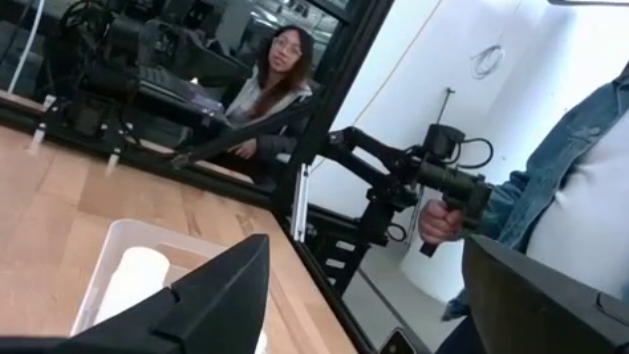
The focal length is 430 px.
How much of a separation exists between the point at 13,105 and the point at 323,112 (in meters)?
0.522

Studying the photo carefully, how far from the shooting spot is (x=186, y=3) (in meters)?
0.621

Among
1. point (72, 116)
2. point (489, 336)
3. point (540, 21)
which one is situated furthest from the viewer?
point (540, 21)

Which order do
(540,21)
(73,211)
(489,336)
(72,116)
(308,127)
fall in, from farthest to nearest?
1. (540,21)
2. (308,127)
3. (72,116)
4. (73,211)
5. (489,336)

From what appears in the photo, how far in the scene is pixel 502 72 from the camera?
4.094m

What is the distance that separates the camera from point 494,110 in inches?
162.77

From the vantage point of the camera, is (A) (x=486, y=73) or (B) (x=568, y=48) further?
(A) (x=486, y=73)

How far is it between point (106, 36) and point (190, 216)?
11.51 inches

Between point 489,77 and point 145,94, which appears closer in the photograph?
point 145,94

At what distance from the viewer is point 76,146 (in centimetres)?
68.5

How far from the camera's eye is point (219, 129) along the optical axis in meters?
1.138

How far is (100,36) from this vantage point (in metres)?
0.642

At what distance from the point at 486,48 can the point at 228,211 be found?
12.832ft

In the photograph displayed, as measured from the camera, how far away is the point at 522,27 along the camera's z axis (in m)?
3.992

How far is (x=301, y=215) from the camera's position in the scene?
2.600 feet

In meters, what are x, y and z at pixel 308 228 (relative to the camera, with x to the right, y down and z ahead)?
(-0.013, 0.108, 0.902)

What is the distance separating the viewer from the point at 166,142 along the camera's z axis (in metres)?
0.902

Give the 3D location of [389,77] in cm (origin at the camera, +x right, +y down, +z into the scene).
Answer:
(69.5, -92.6, 398.2)

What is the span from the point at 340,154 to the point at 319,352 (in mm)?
516

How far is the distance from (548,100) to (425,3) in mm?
1369

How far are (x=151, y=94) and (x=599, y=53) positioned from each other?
364.9cm

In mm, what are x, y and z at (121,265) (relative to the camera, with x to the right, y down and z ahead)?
(-152, 70, 337)

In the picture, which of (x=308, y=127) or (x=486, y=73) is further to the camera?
(x=486, y=73)
